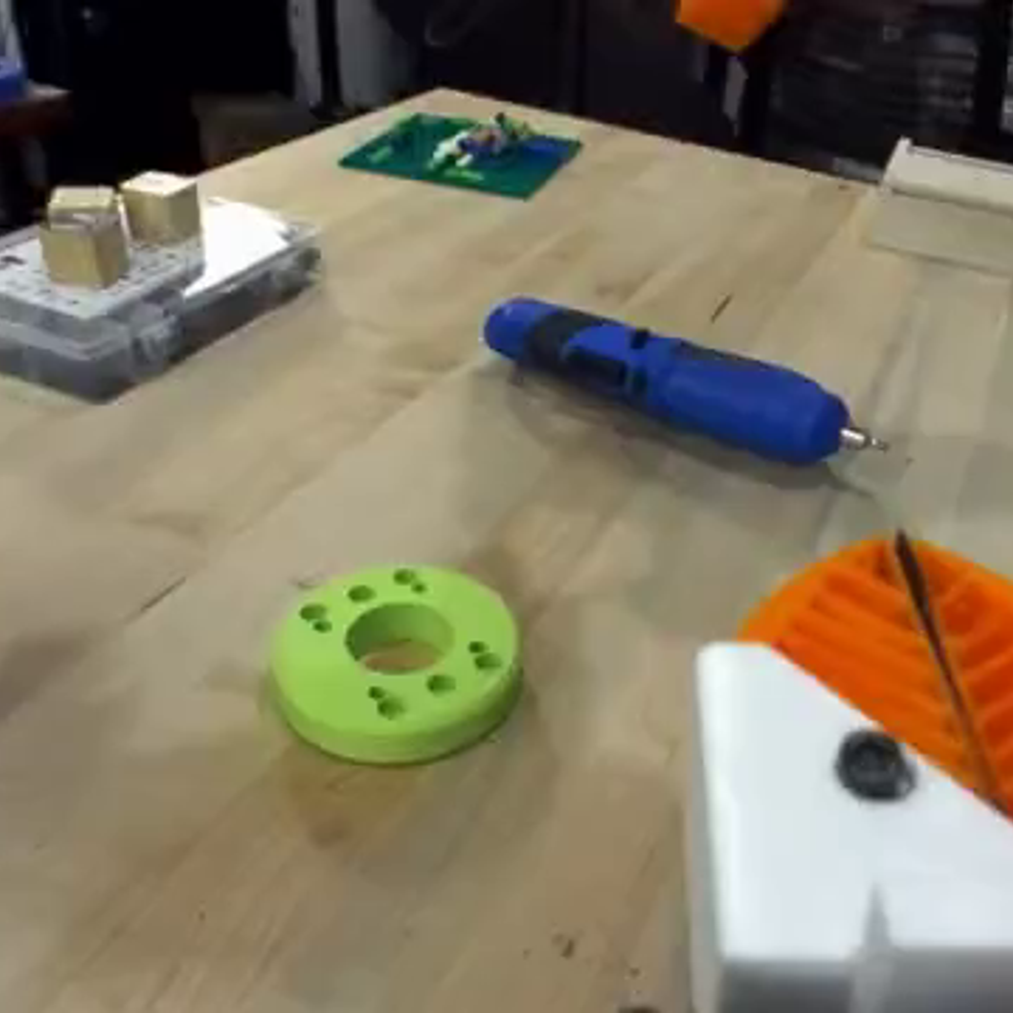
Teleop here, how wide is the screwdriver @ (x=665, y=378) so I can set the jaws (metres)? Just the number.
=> 0.044
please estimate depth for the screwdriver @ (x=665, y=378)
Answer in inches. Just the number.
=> 20.8
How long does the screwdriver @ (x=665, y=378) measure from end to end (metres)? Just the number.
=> 0.226
